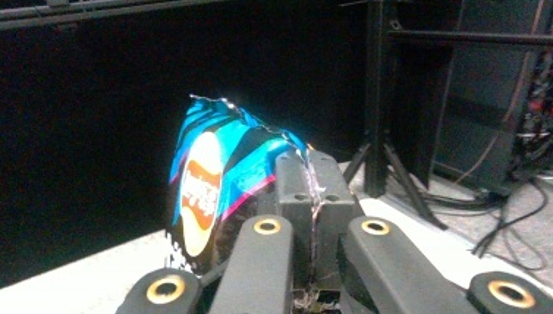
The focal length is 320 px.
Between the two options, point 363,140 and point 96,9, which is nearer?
point 96,9

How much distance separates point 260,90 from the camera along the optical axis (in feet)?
3.67

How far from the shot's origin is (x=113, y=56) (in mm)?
853

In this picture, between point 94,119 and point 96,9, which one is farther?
point 94,119

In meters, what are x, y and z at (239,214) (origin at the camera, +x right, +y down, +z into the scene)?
(-0.014, 0.023, 0.124)

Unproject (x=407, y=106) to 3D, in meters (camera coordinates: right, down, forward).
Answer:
(0.543, -0.210, 1.339)

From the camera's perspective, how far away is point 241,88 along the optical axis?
3.541 ft

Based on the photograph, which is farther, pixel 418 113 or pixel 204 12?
pixel 418 113

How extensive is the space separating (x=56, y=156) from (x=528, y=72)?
1545 mm

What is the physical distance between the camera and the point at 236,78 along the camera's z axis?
3.470 ft

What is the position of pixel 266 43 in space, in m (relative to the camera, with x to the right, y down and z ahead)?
(-0.034, -0.375, 1.058)

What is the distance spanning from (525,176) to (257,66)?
130.9 cm

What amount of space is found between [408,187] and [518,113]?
0.48m

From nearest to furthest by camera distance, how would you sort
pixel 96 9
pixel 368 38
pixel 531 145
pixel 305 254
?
pixel 305 254 → pixel 96 9 → pixel 368 38 → pixel 531 145

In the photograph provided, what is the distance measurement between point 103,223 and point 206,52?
2.085 feet

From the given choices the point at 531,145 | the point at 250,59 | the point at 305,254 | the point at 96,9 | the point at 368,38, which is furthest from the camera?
the point at 531,145

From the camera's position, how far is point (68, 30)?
773mm

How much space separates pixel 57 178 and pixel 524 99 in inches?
61.86

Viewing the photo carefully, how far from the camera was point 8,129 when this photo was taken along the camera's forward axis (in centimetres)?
79.0

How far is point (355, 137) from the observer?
145.6 centimetres

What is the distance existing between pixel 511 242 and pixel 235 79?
121.0 centimetres

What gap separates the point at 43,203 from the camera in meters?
0.90

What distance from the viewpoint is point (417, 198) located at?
1.37 meters
